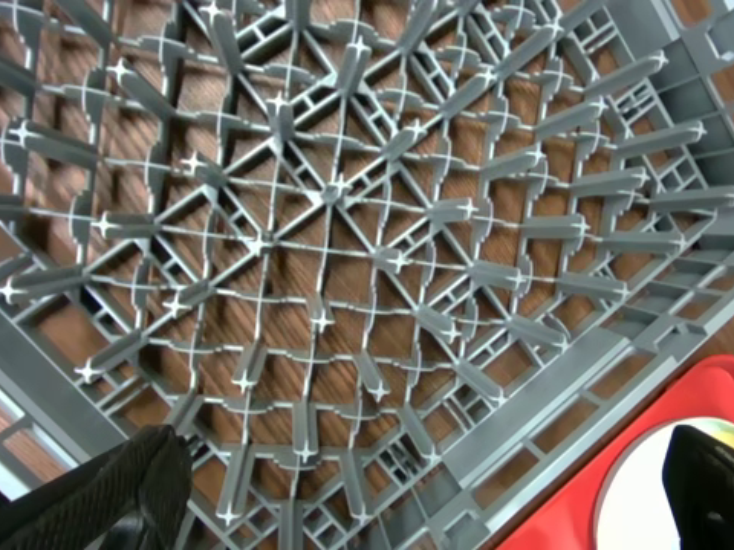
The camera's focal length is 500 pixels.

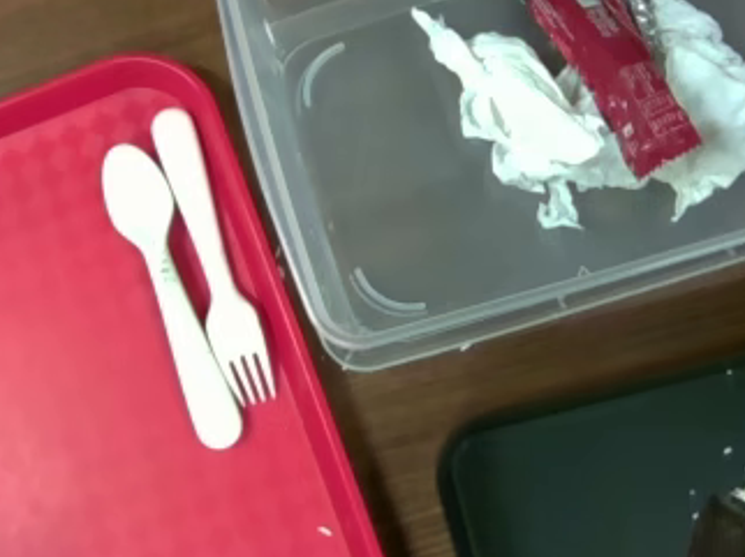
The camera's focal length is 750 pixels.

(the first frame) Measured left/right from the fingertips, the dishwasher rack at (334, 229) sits 6.5 cm left.
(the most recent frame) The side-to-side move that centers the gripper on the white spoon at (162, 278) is 8.3 cm left.
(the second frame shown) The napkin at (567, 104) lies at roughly 34.5 cm from the camera.
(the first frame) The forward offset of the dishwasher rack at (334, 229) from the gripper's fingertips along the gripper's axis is 25.7 cm.
